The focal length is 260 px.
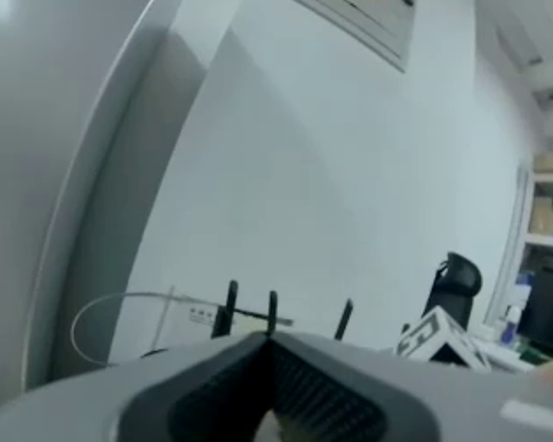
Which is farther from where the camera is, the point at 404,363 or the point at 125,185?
the point at 125,185

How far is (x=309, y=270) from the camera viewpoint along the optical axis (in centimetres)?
62.3

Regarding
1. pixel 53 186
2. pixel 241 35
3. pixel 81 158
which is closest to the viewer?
pixel 53 186

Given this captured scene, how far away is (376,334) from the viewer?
733 millimetres

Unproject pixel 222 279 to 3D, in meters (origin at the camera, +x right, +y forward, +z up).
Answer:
(-0.115, 0.550, -0.127)

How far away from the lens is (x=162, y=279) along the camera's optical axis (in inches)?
19.89

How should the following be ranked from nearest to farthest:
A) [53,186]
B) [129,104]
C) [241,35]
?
1. [53,186]
2. [241,35]
3. [129,104]

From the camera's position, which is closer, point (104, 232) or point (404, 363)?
point (404, 363)

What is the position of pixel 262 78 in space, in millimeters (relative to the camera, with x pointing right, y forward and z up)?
(-27, 524, 311)

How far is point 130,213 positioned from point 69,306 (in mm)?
315

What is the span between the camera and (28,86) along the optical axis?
0.14m

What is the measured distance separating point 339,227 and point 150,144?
0.52 m

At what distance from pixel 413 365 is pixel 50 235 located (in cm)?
26.0

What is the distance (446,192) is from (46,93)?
0.96 m

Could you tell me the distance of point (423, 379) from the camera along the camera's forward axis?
6.8 cm

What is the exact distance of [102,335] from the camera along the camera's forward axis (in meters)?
0.61

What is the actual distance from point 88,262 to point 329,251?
615mm

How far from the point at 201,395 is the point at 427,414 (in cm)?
5.9

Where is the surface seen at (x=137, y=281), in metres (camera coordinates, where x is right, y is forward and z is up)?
(-0.278, 0.488, -0.127)

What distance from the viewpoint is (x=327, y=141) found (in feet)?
1.96

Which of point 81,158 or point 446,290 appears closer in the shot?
point 81,158

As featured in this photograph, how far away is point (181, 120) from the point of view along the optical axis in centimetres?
63.5

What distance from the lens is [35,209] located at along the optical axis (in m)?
0.17
